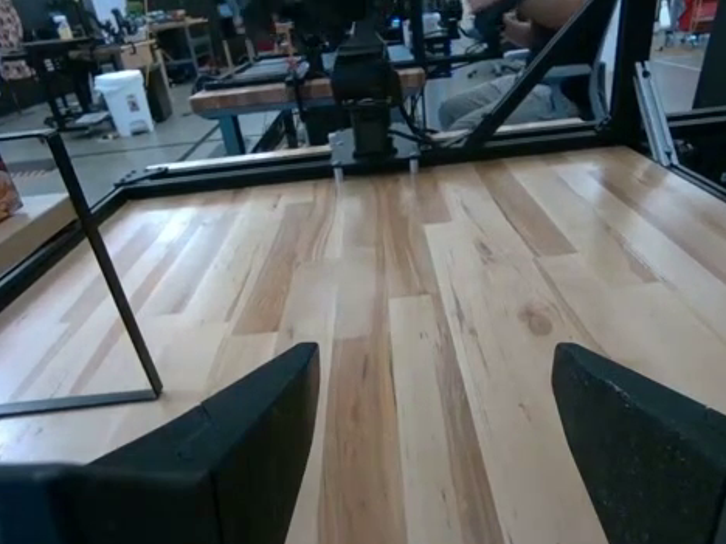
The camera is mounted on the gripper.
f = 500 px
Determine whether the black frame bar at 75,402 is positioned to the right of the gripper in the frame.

no

